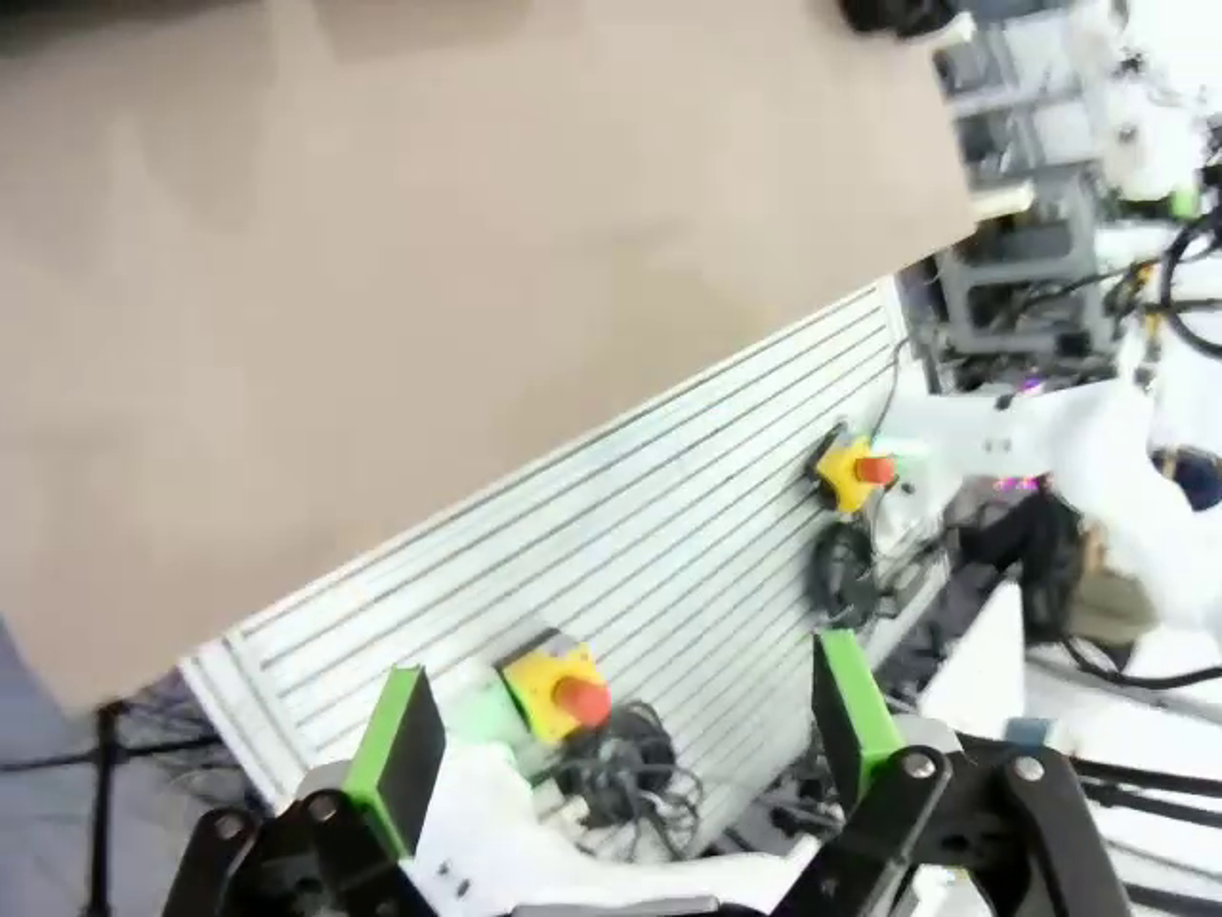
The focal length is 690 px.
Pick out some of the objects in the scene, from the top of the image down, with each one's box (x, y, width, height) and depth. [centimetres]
1. gray metal rack: [936, 21, 177, 334]; 215.7 cm
2. black object: [1056, 331, 36, 28]; 226.5 cm
3. black object: [959, 485, 126, 159]; 242.6 cm
4. black object: [806, 522, 74, 107]; 91.7 cm
5. black cable bundle: [550, 701, 155, 159]; 70.9 cm
6. black object: [773, 739, 357, 178]; 8.9 cm
7. black object: [162, 791, 271, 126]; 9.4 cm

